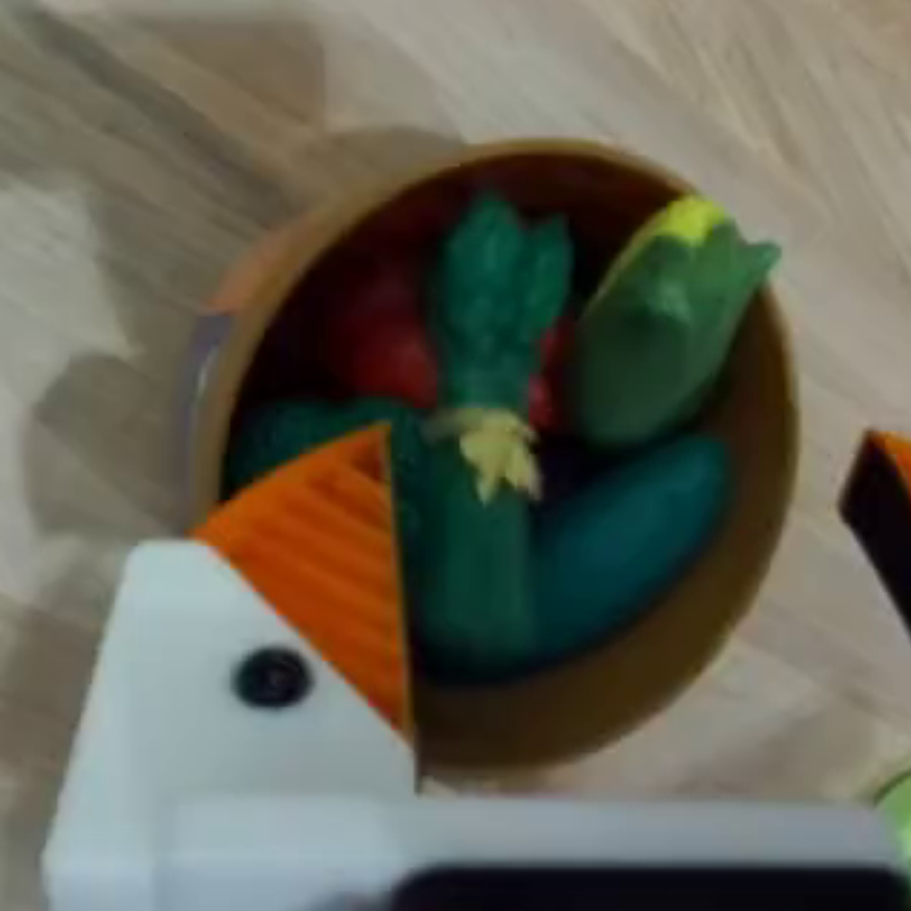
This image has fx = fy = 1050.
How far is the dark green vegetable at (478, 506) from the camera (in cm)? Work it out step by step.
Real span ≈ 10.4 cm
Edges: (464, 670), (506, 206)
Span in pixels = √((506 - 464)² + (670 - 206)²) = 466 px
Depth = focal length × real span / span in pixels = 1050 × 10.4 / 466 = 23.4 cm
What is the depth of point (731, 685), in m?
0.378
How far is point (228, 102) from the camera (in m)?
0.280
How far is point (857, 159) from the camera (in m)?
0.359
